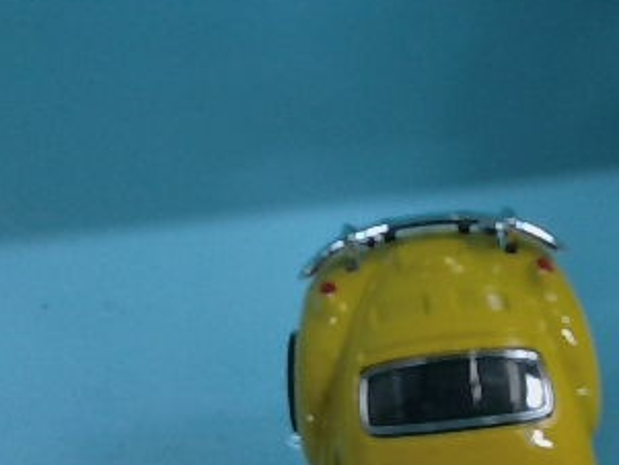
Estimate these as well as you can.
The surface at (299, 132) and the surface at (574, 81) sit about 0.061 m from each other.
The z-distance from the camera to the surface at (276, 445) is 0.216 m.
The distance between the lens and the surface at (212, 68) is 0.210 m.
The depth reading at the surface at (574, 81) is 0.204 m.
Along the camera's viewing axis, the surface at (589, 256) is 0.207 m out.
